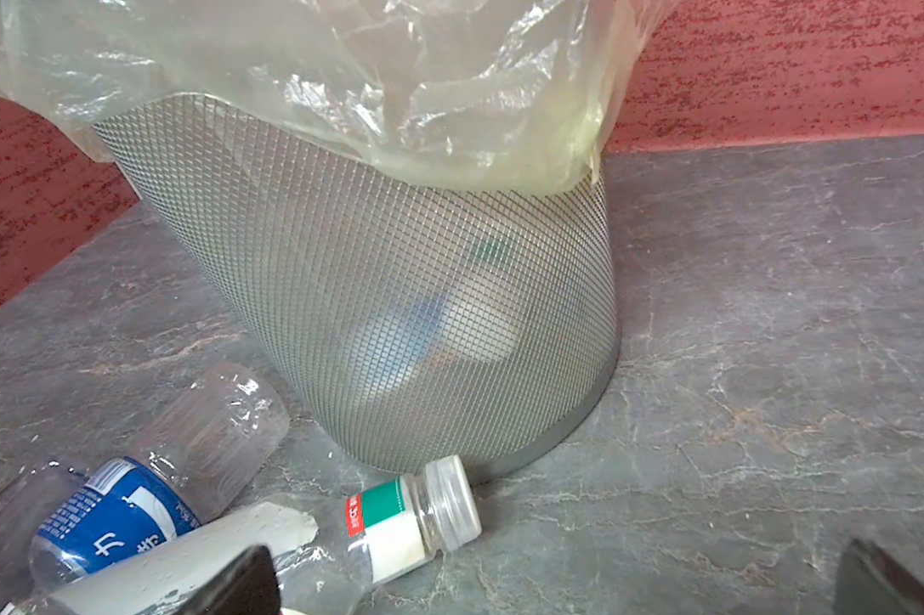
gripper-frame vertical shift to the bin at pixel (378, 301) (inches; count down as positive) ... 1.7
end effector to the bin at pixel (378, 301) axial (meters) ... 0.153
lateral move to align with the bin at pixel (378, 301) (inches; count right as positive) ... -2.8
